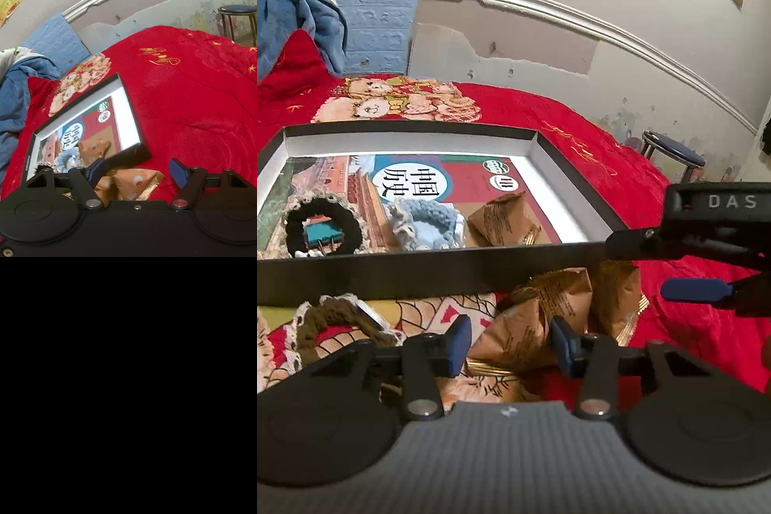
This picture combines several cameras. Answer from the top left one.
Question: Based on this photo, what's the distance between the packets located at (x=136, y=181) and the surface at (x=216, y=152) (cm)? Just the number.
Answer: 10.0

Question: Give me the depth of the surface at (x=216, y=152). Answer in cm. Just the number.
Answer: 15.1

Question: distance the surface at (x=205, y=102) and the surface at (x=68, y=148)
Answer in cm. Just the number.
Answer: 28.1

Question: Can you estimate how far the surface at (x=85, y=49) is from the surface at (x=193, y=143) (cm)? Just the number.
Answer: 94.9

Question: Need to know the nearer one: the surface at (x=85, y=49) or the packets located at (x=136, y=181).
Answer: packets located at (x=136, y=181)

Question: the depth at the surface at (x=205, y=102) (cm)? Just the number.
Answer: 20.1

